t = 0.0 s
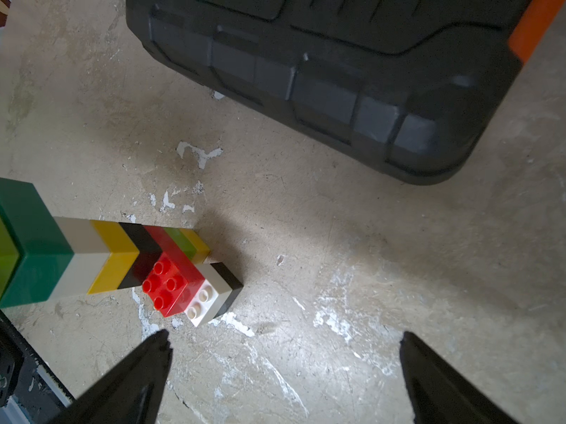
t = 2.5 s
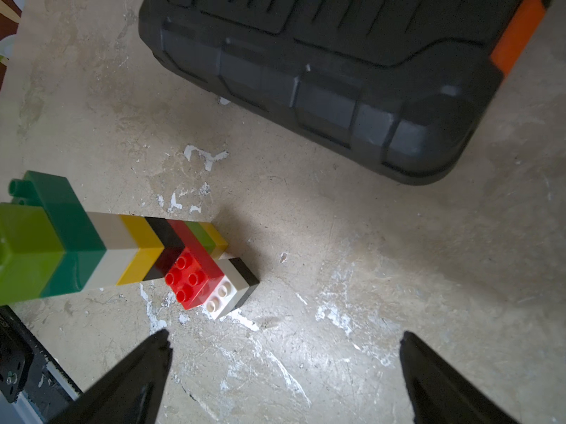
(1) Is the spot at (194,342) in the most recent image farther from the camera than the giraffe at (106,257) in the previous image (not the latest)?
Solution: yes
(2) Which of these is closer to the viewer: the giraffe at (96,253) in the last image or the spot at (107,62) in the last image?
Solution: giraffe at (96,253) in the last image
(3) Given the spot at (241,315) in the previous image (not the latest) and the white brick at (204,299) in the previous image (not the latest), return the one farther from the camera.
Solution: spot at (241,315) in the previous image (not the latest)
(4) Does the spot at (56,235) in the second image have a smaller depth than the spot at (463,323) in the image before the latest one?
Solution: yes
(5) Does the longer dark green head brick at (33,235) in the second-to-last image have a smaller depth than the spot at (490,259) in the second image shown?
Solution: yes
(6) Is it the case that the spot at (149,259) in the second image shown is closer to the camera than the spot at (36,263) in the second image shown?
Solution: no
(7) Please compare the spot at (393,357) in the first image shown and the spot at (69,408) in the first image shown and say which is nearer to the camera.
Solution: spot at (69,408) in the first image shown
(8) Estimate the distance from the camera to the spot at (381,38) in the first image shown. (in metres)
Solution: 0.112
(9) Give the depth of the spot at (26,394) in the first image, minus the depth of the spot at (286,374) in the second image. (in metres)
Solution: 0.117
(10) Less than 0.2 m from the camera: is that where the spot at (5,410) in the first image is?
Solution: no
